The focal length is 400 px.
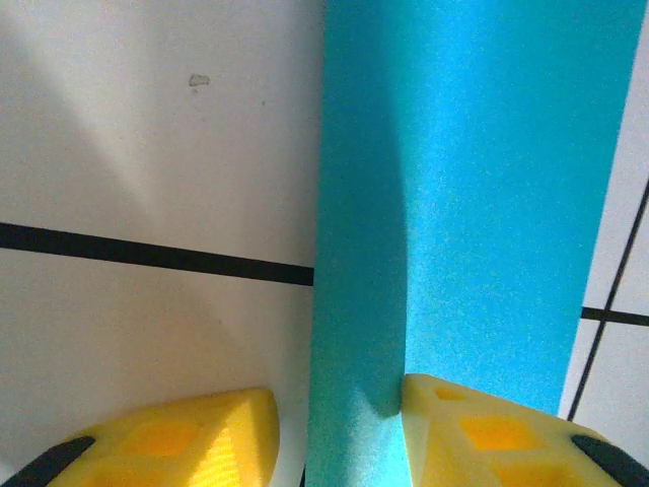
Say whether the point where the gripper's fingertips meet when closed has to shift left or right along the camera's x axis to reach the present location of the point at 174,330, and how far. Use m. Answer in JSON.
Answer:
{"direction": "left", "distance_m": 0.027}

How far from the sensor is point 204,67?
0.062 m

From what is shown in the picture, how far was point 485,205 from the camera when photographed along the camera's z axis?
0.093 metres

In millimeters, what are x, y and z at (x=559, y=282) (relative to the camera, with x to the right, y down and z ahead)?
(66, 10, 111)

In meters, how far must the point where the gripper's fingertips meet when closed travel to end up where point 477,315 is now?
0.041

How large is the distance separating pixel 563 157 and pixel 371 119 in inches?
2.28

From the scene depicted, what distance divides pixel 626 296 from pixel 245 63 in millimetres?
131

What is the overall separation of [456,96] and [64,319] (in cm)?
8.2

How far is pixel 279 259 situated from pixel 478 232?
0.049 metres

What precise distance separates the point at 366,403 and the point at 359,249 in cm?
3.4

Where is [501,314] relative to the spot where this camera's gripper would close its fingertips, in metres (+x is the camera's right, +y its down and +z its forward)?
(0.045, -0.017, 0.010)

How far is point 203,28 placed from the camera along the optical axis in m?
0.061

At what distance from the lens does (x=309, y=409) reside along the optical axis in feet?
0.278

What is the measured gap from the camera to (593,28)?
3.72 inches

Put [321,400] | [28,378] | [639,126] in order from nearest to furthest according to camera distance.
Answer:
[28,378], [321,400], [639,126]

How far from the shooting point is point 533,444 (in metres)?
0.063

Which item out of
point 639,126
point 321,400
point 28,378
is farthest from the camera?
point 639,126

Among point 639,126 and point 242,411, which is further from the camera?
point 639,126

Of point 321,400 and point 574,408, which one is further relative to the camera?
point 574,408

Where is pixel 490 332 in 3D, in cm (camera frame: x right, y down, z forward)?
(4.3, 2.2, 10.3)

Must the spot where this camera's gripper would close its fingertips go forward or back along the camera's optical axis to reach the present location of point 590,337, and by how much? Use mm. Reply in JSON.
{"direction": "forward", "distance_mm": 28}

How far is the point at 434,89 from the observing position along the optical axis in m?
0.079

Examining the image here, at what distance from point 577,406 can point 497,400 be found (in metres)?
0.075

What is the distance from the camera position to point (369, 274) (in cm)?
8.1

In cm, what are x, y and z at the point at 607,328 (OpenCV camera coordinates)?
(9.0, 2.6, 12.5)

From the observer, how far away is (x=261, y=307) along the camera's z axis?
75mm

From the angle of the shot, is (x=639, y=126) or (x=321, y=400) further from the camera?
(x=639, y=126)
